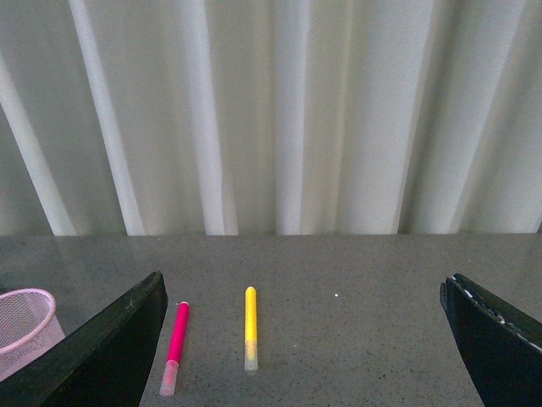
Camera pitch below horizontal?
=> 27°
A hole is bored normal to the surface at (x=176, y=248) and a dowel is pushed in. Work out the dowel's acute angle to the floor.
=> 90°
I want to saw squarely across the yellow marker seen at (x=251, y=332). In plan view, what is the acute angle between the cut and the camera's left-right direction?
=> 2°
